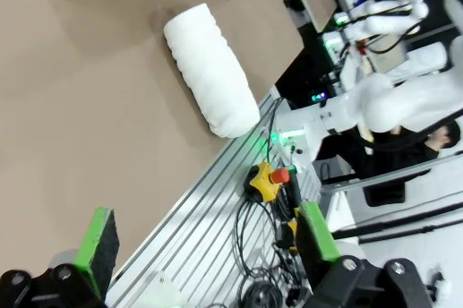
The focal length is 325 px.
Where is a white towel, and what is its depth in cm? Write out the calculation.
Position in the image: (211, 68)
Opposite edges: (180, 14), (244, 133)
Size in pixels = sqrt((244 - 180)**2 + (133 - 14)**2) = 135 px
Real size ~ 21.0 cm
Distance from the camera = focal length * real size / size in pixels = 325 * 21.0 / 135 = 50.6 cm
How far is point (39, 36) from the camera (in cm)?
33.4
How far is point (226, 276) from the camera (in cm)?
66.2
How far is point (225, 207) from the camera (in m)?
0.734
